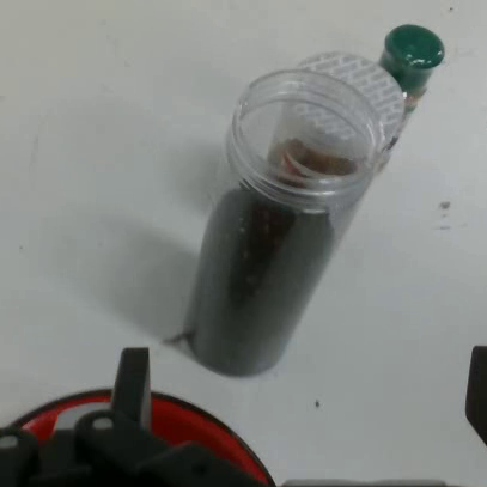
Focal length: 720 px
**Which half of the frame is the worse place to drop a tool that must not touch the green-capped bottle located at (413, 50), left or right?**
right

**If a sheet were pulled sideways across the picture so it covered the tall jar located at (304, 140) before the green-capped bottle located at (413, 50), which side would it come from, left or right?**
left

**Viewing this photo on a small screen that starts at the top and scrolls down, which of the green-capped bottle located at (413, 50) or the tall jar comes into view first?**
the green-capped bottle

